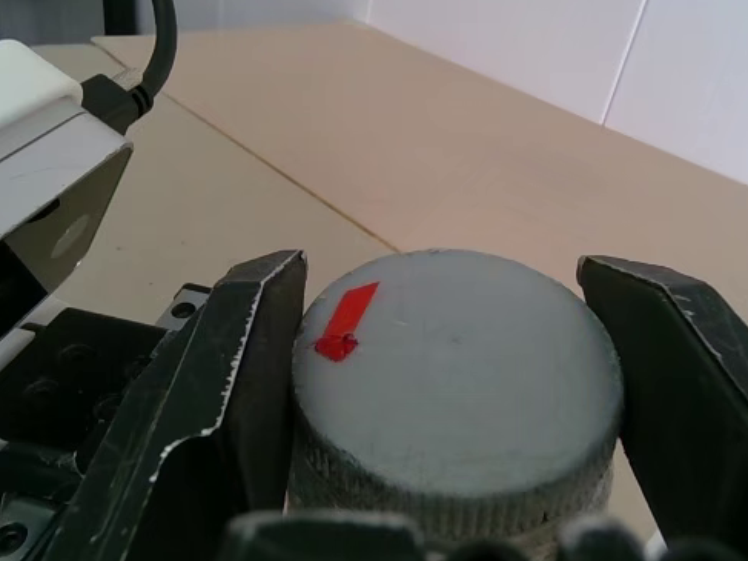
the grey lid span across: 1.7 inches
